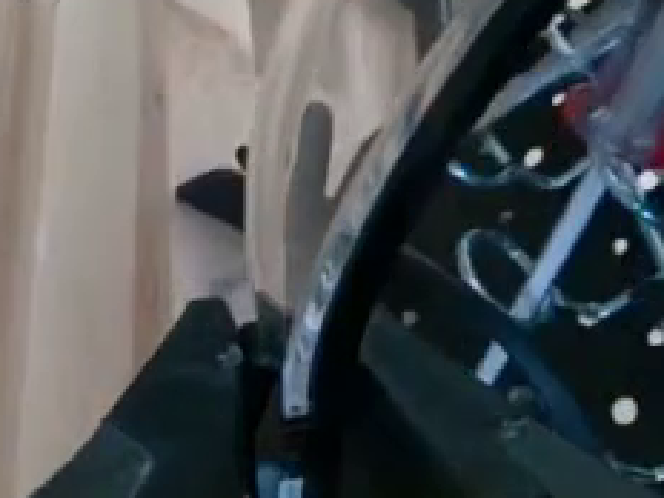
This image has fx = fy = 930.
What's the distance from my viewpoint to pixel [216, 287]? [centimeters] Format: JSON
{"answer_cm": 28.1}
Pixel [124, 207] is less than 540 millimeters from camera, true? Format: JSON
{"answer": true}
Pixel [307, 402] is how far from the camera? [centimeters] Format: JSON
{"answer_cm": 8.9}
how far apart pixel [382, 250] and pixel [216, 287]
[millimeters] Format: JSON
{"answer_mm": 205}
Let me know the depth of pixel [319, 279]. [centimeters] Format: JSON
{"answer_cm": 8.6}
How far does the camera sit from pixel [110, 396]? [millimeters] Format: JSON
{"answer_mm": 231}
